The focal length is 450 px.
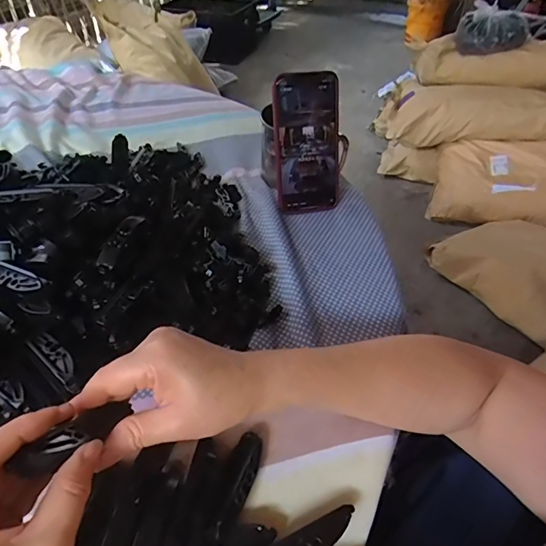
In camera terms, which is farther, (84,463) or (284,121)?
(284,121)

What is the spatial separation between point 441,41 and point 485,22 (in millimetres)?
174

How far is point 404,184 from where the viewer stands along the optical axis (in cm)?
217.2

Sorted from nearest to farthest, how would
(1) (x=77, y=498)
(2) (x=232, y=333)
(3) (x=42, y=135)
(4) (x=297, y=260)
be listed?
(1) (x=77, y=498), (2) (x=232, y=333), (4) (x=297, y=260), (3) (x=42, y=135)

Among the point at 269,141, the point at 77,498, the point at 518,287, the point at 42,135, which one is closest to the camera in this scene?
the point at 77,498

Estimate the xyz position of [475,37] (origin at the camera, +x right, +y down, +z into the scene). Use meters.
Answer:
(0.842, -0.978, 1.872)

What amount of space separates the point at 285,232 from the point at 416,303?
3.727ft

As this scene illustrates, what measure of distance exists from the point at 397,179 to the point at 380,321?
1902 mm

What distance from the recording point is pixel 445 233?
6.301 ft

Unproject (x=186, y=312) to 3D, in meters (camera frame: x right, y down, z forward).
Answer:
(-0.079, 0.036, 0.410)

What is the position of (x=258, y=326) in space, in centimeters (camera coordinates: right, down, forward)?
(-1.4, 5.0, 42.2)

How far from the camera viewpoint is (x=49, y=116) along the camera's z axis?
73.2 centimetres

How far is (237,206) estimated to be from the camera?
1.866 feet

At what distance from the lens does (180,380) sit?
0.864ft

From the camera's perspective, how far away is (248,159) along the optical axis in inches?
25.75

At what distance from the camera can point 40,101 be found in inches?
31.33

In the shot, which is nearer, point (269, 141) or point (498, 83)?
point (269, 141)

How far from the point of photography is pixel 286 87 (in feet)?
1.65

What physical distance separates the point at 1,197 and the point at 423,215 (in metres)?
1.78

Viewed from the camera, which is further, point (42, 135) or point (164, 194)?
point (42, 135)

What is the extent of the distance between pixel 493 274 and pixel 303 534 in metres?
1.41

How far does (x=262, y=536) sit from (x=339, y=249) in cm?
30.9

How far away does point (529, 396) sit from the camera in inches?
12.92
